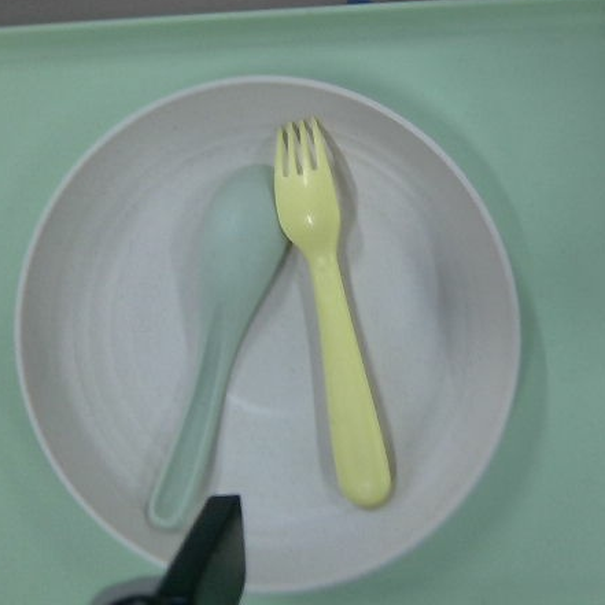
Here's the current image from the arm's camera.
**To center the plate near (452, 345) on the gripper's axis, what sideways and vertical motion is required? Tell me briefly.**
About 1.7 cm right and 1.8 cm up.

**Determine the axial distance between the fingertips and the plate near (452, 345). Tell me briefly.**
About 11.4 cm, forward only.

